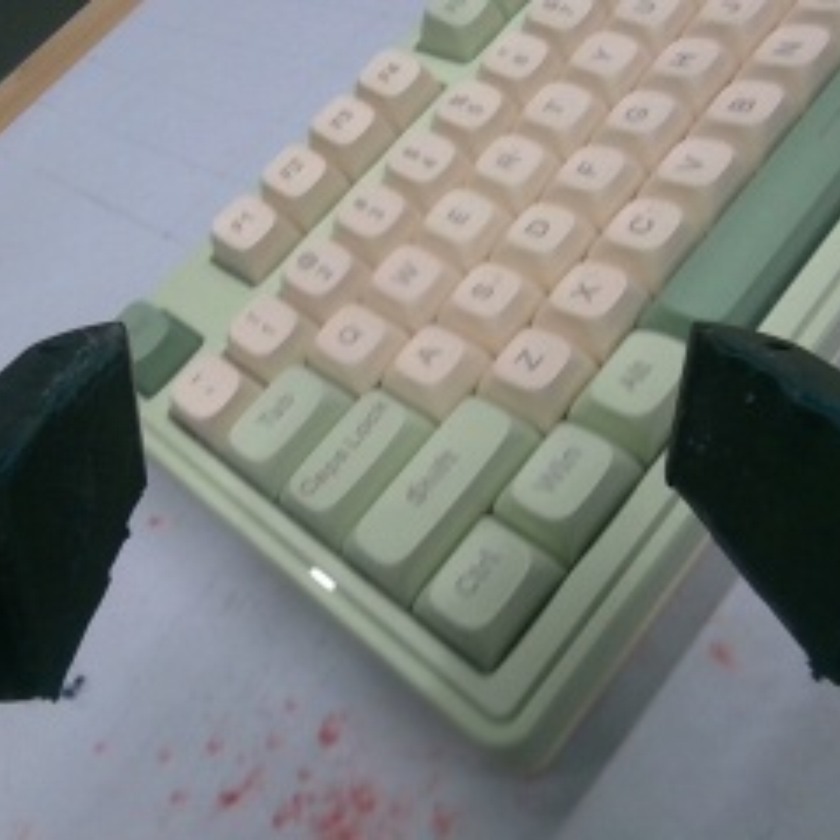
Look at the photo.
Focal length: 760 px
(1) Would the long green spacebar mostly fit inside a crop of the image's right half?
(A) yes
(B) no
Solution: A
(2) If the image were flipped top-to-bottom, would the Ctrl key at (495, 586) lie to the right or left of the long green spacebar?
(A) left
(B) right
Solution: A
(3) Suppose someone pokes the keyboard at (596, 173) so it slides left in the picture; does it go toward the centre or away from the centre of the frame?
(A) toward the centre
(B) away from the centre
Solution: A
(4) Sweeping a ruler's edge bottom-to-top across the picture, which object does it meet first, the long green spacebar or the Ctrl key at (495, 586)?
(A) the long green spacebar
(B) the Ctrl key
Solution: B
